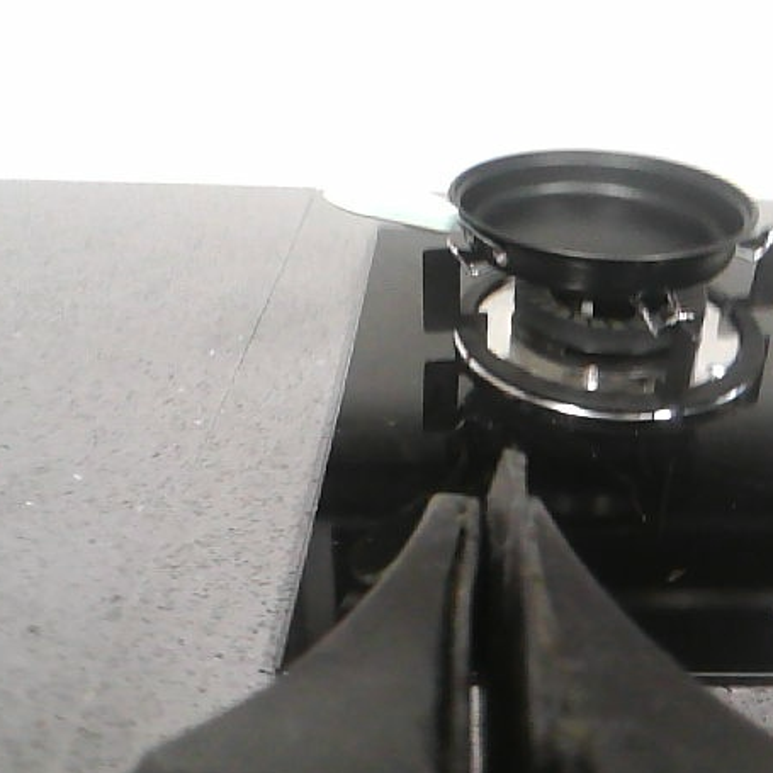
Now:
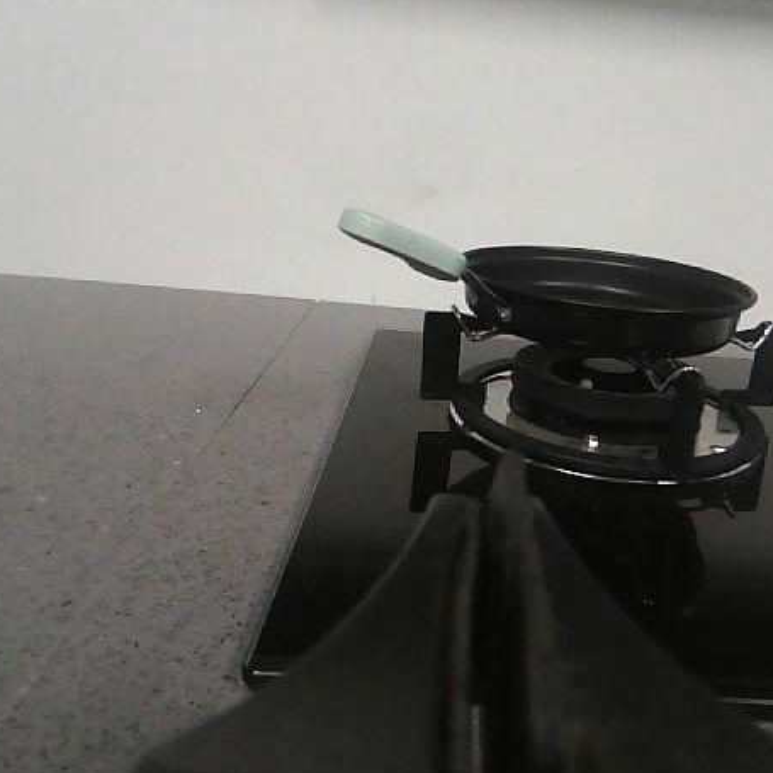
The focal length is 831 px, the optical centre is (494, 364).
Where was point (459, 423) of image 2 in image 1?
[463, 355]
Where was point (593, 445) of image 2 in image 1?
[593, 377]
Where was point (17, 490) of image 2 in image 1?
[54, 468]
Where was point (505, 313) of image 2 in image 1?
[501, 258]
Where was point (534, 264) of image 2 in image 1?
[532, 178]
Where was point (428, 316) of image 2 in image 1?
[426, 254]
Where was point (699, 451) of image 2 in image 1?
[696, 378]
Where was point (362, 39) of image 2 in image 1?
out of view
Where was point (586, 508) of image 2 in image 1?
[585, 452]
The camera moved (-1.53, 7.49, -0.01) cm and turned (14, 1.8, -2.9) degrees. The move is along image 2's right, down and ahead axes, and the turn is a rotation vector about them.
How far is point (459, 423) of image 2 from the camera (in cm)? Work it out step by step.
In image 1: (463, 355)
Lens distortion: small
Without the rotation = (463, 355) rotated by (-14, -1.8, 2.9) degrees = (431, 559)
Shift in y = 559 - 423 = 136 px
Pixels from centre = 559 - 364 = 195 px
Depth = (focal length * move down - pixels from centre * move ahead) / shift = (831 * 7.49 - 195 * (-0.01)) / 136 = (6224.19 - (-1.95)) / 136 = 6226.14 / 136 = 45.8 cm
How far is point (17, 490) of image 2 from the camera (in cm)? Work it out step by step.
In image 1: (54, 468)
Lens distortion: small
Without the rotation = (54, 468) rotated by (-14, -1.8, 2.9) degrees = (-19, 663)
Shift in y = 663 - 490 = 173 px
Pixels from centre = 663 - 364 = 299 px
Depth = (focal length * move down - pixels from centre * move ahead) / shift = (831 * 7.49 - 299 * (-0.01)) / 173 = (6224.19 - (-2.99)) / 173 = 6227.18 / 173 = 36.0 cm
